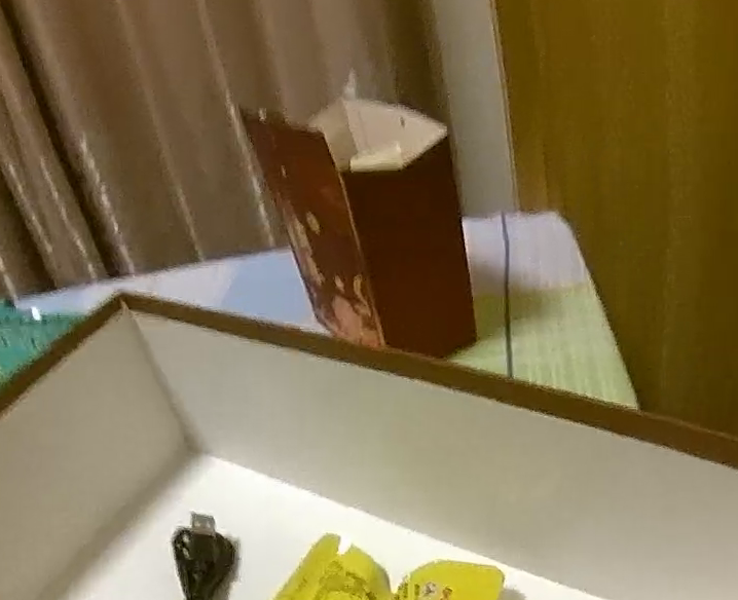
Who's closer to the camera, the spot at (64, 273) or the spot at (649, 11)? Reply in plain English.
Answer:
The nearer to the camera, of the spot at (64, 273) and the spot at (649, 11), is the spot at (649, 11).
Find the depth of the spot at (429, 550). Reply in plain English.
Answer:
From where the picture was taken, the spot at (429, 550) is about 0.35 m away.
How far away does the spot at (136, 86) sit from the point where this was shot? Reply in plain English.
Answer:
Judging by eye, the spot at (136, 86) is 1.24 m from the camera.
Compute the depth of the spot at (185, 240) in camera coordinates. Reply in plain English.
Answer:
The spot at (185, 240) lies at roughly 1.41 m from the camera.
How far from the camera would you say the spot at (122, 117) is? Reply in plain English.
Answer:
Along the camera's viewing axis, the spot at (122, 117) is 1.25 m out.
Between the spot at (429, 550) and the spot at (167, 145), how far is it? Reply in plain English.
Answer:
The vector from the spot at (167, 145) to the spot at (429, 550) has a length of 1.09 m.
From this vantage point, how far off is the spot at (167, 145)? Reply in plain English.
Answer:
The z-distance from the camera to the spot at (167, 145) is 1.29 m.
